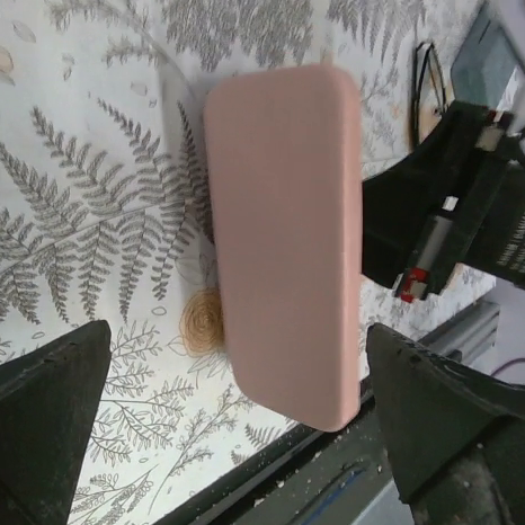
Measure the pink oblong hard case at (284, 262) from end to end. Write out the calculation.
Real size ≈ 16.1 cm
Opposite edges: (281, 68), (287, 416)
Apparent size = √((287 - 281)² + (416 - 68)²) = 348 px
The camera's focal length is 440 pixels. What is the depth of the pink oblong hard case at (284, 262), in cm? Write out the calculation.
Distance from the camera = focal length × real size / apparent size = 440 × 16.1 / 348 = 20.4 cm
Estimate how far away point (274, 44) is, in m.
0.259
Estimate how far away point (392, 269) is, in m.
0.245
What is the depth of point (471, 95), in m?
0.451
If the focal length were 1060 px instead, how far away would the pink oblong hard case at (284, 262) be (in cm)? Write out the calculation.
Distance from the camera = focal length × real size / apparent size = 1060 × 16.1 / 348 = 49.0 cm
